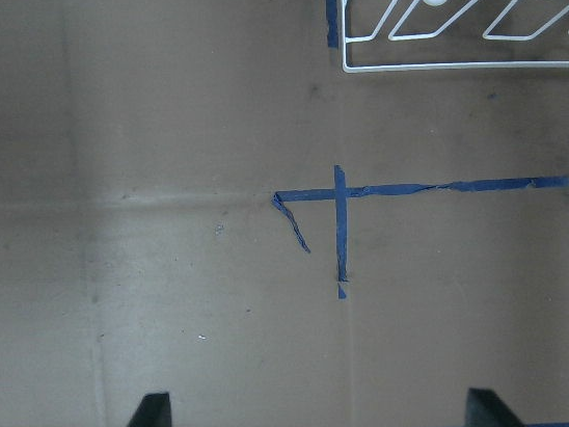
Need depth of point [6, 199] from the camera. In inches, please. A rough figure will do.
18 inches
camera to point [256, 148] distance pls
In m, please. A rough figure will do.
0.46 meters
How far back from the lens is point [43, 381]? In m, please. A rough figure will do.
0.48 meters
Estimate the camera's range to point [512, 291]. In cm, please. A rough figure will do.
46 centimeters
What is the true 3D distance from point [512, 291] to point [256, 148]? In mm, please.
281 millimeters
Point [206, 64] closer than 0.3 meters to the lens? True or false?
false
